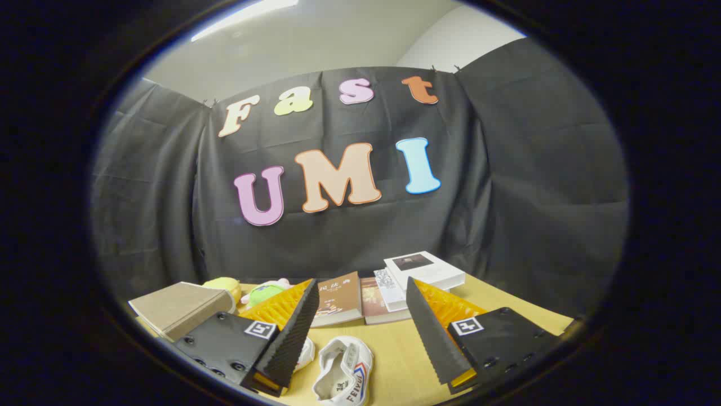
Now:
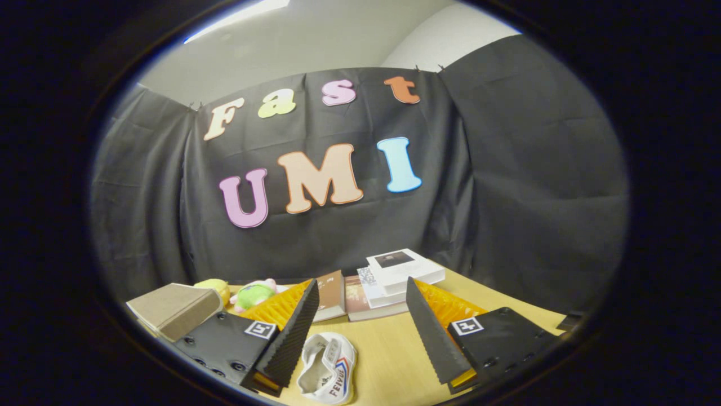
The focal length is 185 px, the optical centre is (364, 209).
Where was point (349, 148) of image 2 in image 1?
[368, 147]
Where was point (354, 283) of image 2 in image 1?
[371, 285]
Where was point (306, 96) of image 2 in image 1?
[323, 94]
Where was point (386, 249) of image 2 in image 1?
[404, 251]
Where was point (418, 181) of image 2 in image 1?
[437, 183]
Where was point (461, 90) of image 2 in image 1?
[478, 91]
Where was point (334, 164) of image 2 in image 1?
[353, 163]
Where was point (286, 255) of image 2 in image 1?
[301, 254]
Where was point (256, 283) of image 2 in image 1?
[269, 284]
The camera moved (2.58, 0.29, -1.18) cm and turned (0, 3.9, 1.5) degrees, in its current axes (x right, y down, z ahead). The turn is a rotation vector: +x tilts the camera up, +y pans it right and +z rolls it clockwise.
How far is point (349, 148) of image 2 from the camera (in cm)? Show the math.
Same point in image 1: (368, 147)
Lens distortion: too large to triangulate
Depth by eye ≈ 86.7 cm
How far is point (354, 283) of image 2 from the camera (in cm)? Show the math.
Same point in image 1: (371, 285)
Lens distortion: too large to triangulate
Depth by eye ≈ 59.8 cm
